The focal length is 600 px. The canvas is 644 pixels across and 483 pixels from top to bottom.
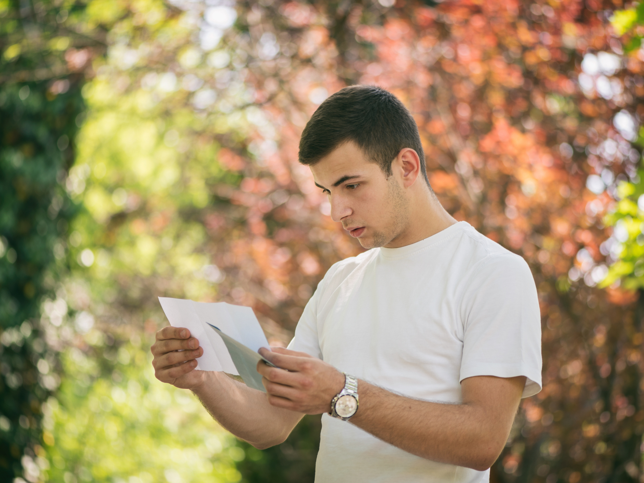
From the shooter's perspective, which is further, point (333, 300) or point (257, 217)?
point (257, 217)

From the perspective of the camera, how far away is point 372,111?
1.86m

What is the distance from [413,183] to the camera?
1904 mm

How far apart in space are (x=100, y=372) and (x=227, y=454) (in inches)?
76.7

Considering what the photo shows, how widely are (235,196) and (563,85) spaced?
10.2 feet

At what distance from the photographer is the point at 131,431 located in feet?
17.1

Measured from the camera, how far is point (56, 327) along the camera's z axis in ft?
18.3

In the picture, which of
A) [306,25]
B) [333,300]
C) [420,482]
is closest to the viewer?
[420,482]

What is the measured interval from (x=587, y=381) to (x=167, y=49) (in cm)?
381

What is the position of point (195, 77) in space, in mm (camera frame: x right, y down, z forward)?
(-1047, -1358, 4936)

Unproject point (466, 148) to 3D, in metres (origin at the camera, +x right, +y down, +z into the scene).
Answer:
(1.03, -0.67, 4.32)

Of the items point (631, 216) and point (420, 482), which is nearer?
point (420, 482)

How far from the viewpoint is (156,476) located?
505cm

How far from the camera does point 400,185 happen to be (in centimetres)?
188

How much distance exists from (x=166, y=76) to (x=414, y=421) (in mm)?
4396

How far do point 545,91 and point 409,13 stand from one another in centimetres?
116

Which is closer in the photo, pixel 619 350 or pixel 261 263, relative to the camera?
pixel 619 350

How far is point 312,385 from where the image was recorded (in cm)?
142

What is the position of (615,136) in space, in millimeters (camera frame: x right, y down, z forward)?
(1893, -676, 3912)

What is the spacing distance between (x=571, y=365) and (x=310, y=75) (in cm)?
293

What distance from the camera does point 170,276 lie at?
7773mm

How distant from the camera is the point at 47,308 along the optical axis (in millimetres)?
5481

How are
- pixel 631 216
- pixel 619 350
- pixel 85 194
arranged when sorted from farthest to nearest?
1. pixel 85 194
2. pixel 619 350
3. pixel 631 216
